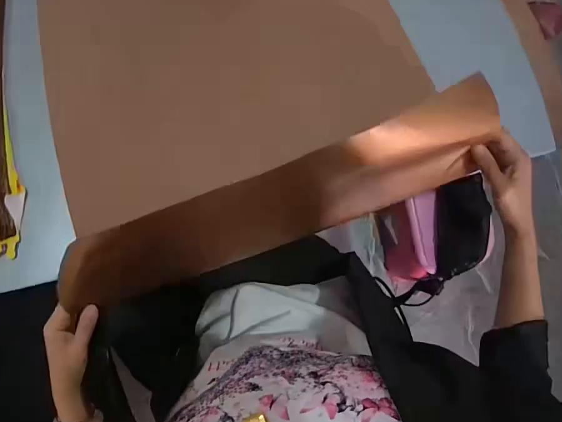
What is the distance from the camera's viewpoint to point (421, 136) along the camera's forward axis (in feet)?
0.996

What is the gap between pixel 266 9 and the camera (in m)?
0.452

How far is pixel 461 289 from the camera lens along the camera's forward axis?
1.009 meters

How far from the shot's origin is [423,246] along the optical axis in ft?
2.659

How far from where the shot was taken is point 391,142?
30.7 cm

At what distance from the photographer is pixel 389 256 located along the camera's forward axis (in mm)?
990

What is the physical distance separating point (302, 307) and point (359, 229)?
0.583m

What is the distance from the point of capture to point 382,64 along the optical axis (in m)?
0.451

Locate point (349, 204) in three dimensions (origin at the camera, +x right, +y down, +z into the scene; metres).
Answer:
(0.069, -0.007, 0.380)

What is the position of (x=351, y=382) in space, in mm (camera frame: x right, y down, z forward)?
(52, 119, 247)

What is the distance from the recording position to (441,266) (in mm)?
799

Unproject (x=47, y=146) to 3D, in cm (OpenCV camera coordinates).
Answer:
(-30.2, -8.9, 43.1)

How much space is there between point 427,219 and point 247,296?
20.02 inches

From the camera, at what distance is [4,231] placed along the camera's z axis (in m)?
0.416
